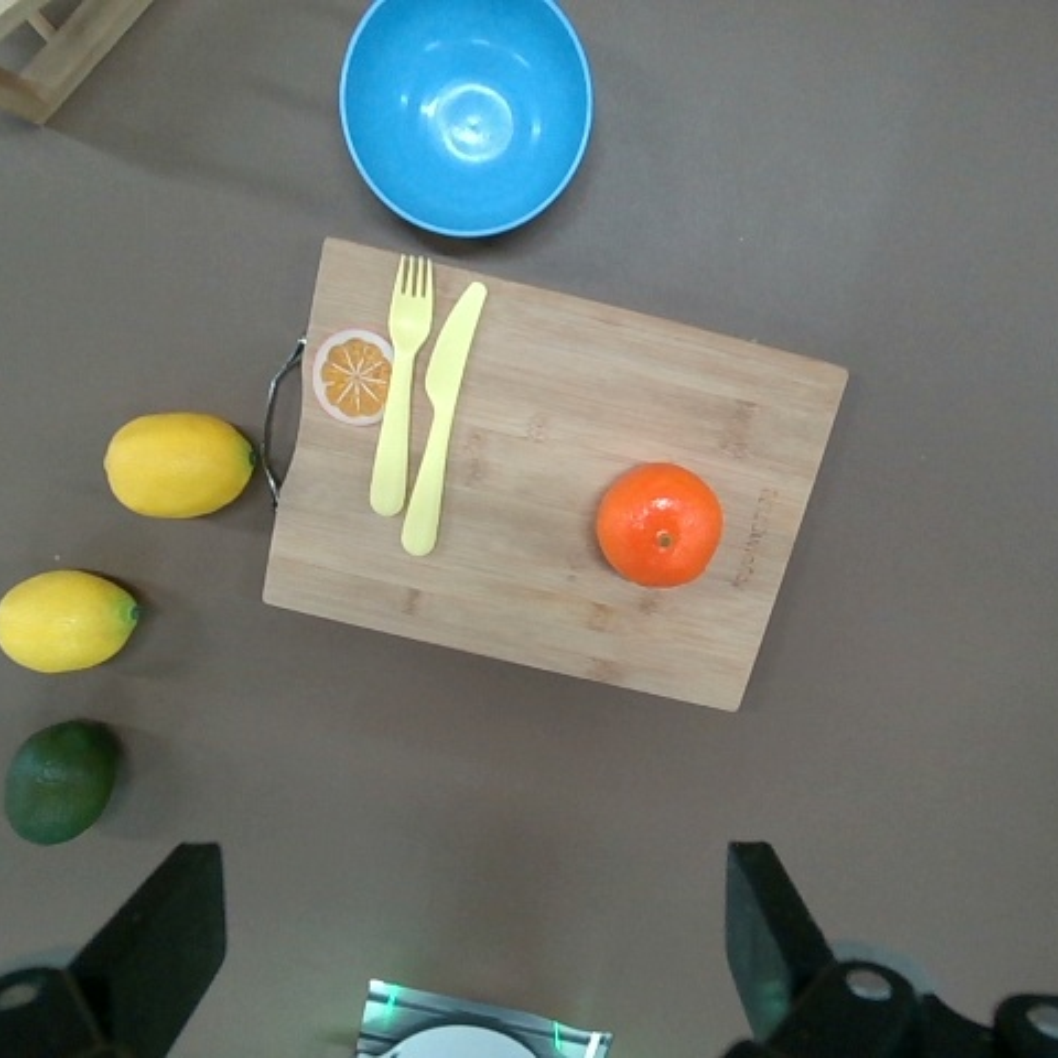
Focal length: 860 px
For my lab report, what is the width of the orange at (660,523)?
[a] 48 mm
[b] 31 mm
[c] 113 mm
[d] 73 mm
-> d
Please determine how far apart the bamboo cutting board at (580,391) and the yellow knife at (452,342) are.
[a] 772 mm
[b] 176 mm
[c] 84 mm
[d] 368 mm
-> c
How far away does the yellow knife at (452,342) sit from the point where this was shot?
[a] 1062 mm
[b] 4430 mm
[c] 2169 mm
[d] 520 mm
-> d
